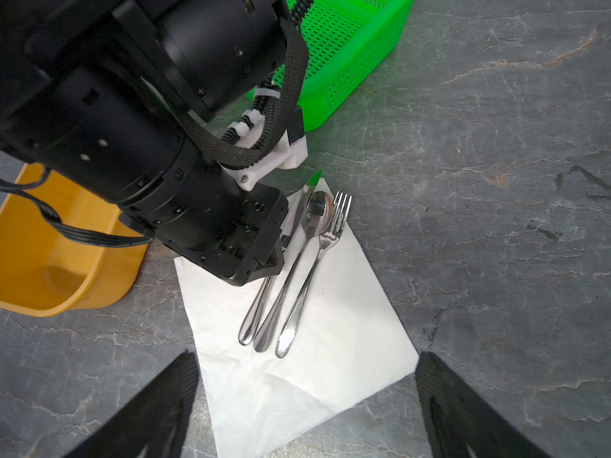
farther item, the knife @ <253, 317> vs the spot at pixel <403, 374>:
the knife @ <253, 317>
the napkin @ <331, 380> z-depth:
9.3in
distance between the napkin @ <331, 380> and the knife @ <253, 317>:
3.6in
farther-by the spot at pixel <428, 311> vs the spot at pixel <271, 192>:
2.6in
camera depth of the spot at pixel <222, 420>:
9.5in
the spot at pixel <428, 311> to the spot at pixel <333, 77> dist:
8.5in
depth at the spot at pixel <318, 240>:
10.9in
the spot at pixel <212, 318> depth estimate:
10.8in
